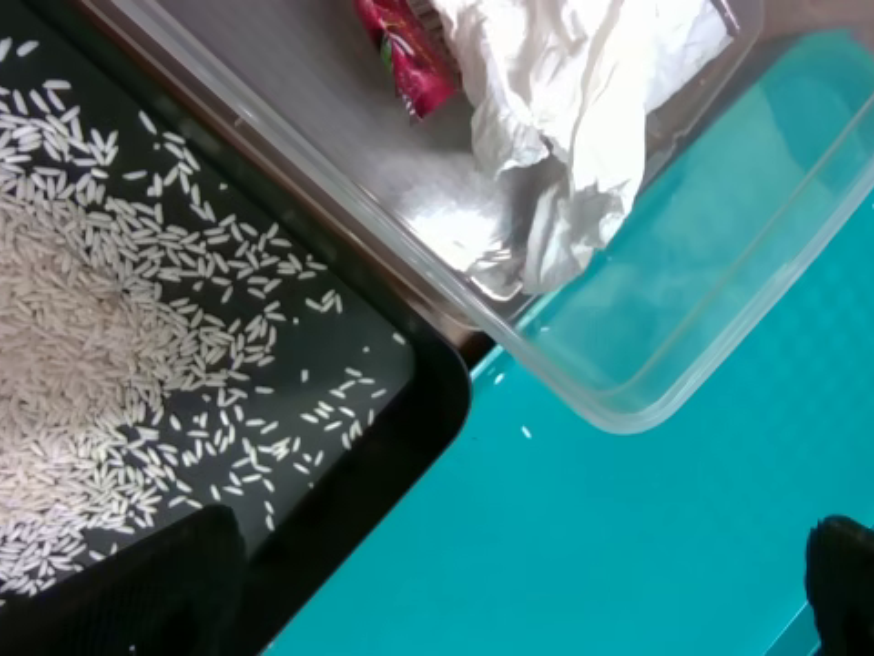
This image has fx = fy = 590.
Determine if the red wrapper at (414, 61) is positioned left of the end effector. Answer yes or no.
yes
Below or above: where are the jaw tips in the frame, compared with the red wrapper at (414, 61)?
below
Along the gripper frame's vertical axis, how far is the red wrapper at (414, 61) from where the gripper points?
2.6 in up
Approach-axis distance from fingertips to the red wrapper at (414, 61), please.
4.2 in
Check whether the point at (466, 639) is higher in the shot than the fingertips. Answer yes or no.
no
